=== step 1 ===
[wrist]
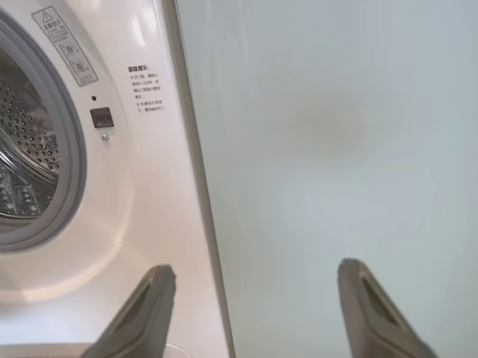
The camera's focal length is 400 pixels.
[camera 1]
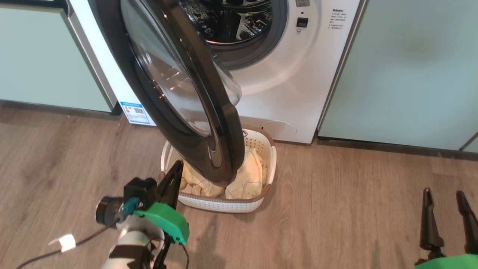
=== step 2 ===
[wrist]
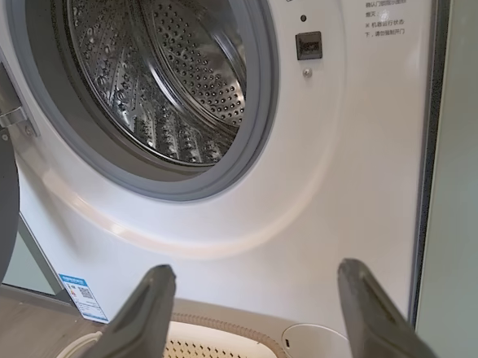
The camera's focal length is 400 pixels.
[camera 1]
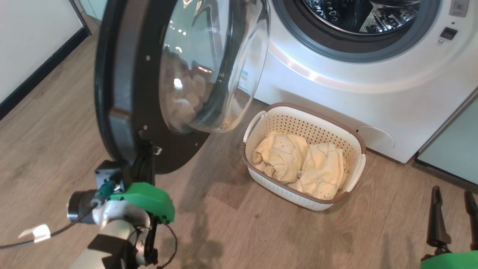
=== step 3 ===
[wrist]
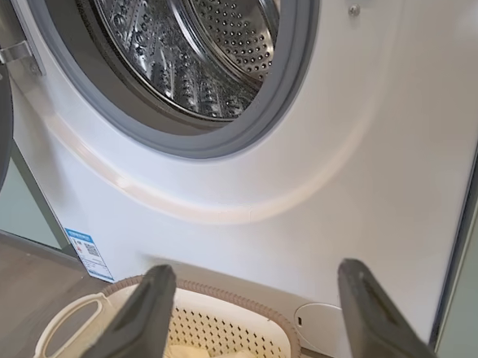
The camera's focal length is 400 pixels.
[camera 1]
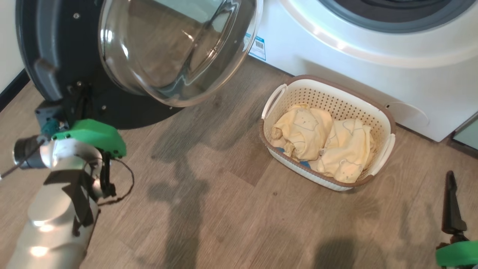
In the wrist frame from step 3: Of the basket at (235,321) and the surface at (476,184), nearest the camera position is the surface at (476,184).
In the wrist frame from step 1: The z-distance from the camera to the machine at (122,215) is 514mm.
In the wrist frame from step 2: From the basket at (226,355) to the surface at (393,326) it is 501mm.
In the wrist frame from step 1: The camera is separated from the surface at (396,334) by 76mm.
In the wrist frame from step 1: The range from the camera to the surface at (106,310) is 569mm.
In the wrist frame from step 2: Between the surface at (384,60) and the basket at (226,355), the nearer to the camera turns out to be the surface at (384,60).
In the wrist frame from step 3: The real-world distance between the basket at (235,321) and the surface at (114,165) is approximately 261mm.
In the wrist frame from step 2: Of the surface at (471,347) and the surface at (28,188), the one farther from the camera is the surface at (28,188).
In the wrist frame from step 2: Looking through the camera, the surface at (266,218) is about 463mm away.
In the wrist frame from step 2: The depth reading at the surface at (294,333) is 527mm.
